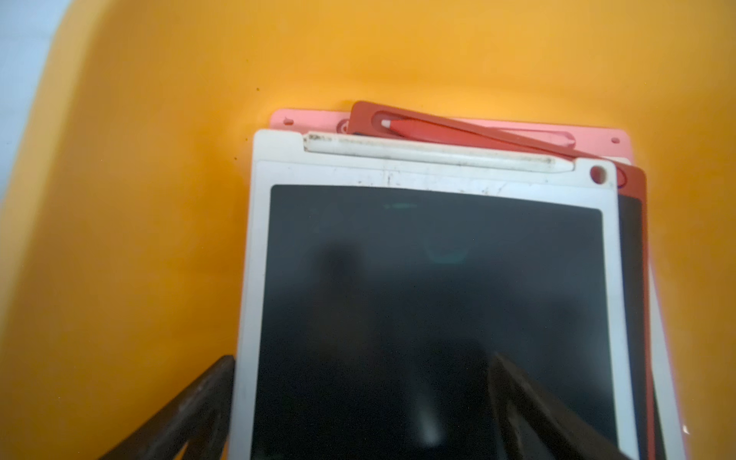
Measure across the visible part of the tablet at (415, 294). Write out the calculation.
True size ≈ 15.2 cm
Edges: (243, 294), (623, 294)
Apparent size = 623 - 243 = 380 px
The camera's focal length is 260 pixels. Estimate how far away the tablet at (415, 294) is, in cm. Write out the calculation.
Distance from the camera = focal length * true size / apparent size = 260 * 15.2 / 380 = 10.4 cm
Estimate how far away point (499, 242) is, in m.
0.107
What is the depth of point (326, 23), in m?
0.105
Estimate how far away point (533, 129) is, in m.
0.130
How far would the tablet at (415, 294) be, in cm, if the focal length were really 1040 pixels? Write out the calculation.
Distance from the camera = focal length * true size / apparent size = 1040 * 15.2 / 380 = 41.6 cm
